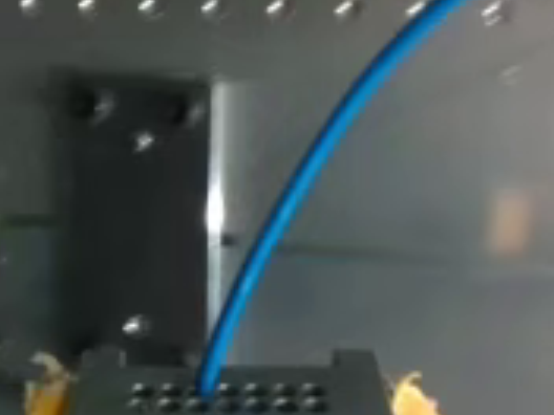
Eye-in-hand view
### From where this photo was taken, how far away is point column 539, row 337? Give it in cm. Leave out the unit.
27.3

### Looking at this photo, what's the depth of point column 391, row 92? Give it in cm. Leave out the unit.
27.4

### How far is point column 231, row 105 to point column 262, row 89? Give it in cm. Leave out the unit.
1.1

